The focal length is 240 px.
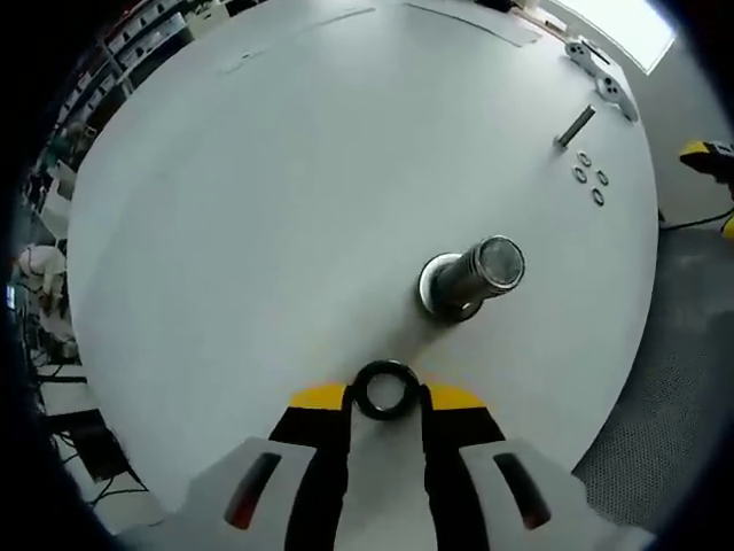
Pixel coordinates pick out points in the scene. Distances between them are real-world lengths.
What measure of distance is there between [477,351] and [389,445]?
2.99 inches

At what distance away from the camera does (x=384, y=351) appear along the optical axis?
12.8 cm

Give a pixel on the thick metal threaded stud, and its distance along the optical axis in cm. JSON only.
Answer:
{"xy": [471, 279], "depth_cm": 7.5}

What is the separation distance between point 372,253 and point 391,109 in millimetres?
124

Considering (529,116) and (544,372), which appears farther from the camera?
(529,116)

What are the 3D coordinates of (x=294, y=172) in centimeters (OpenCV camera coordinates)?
(-6.0, -7.3, 14.8)

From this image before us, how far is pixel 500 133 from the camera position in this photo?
0.160 metres

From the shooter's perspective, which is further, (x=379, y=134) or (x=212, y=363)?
(x=379, y=134)

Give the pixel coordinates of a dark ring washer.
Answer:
(384, 392)

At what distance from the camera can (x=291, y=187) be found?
0.146 meters

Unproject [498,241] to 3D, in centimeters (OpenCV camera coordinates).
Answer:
(3.7, -1.2, 7.0)

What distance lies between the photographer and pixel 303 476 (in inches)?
1.72

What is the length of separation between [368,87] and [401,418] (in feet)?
0.832

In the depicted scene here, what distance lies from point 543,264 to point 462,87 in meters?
0.180

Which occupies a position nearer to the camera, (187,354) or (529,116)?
(187,354)

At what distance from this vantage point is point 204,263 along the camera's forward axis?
13.6 centimetres

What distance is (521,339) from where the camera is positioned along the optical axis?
0.130 metres

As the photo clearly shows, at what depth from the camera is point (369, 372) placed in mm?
122

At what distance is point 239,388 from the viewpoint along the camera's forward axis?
0.398ft
